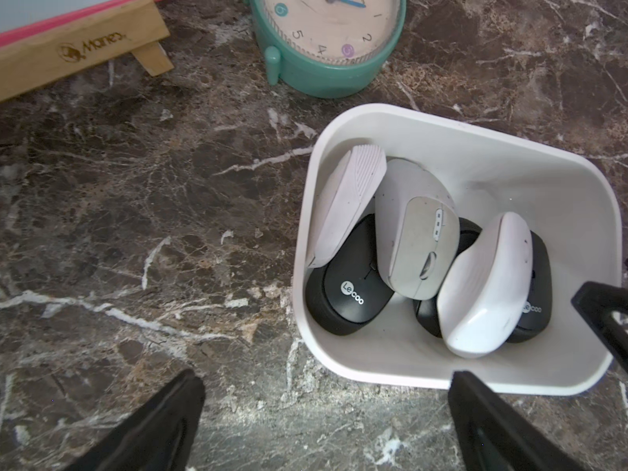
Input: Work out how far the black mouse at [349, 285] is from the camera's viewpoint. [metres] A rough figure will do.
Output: 0.19
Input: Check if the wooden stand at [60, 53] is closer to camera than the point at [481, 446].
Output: nope
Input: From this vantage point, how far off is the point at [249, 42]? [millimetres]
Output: 228
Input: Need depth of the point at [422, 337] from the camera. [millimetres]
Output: 222
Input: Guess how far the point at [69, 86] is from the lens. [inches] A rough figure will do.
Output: 8
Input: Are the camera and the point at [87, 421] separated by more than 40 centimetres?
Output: nope
